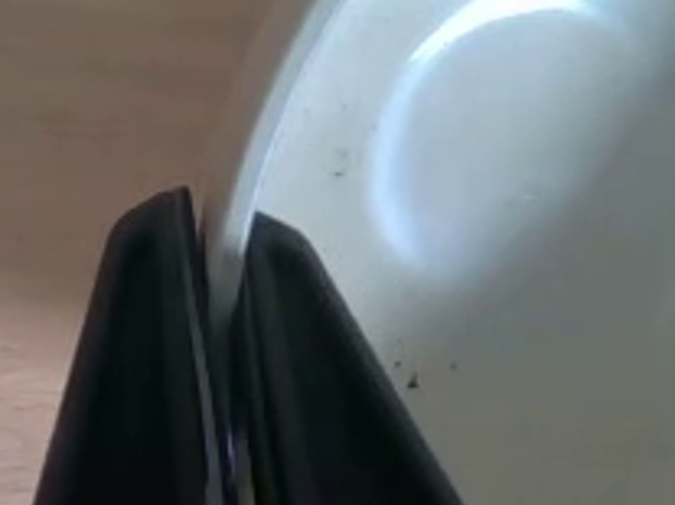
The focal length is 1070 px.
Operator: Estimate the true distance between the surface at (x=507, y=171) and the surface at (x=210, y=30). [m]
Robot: 0.058 m
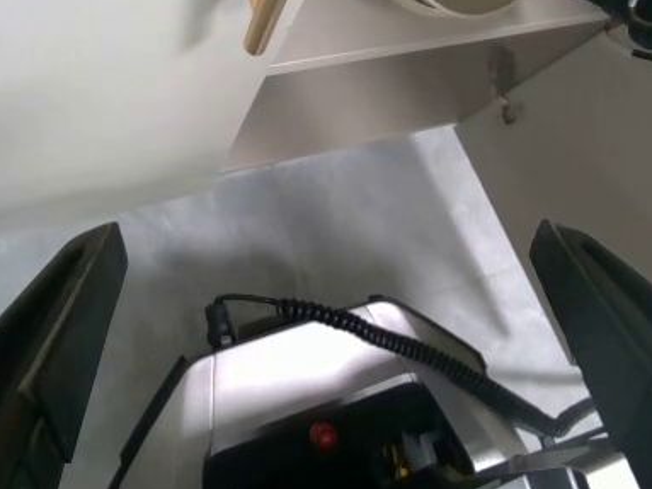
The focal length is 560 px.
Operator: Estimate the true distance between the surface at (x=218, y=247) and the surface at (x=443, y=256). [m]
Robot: 0.372 m
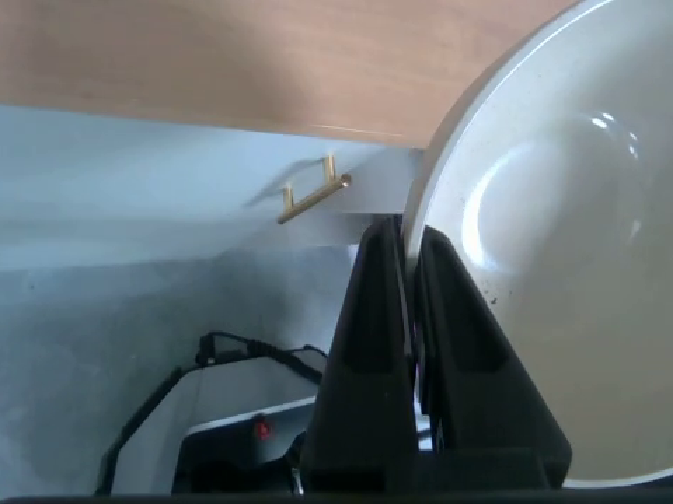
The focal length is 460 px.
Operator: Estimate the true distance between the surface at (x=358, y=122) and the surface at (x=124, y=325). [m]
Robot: 0.796 m
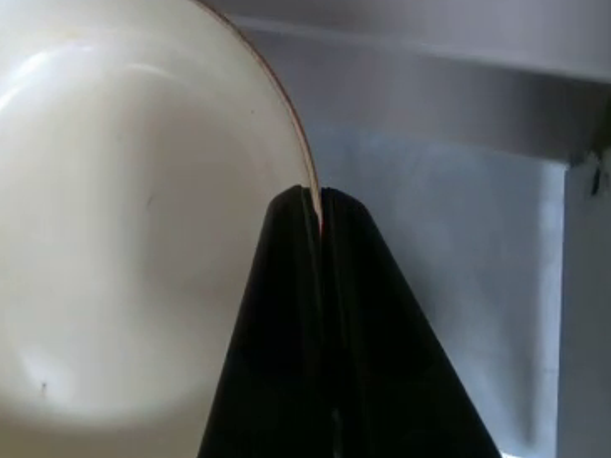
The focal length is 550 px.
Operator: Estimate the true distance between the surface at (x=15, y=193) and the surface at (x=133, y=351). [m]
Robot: 0.064 m
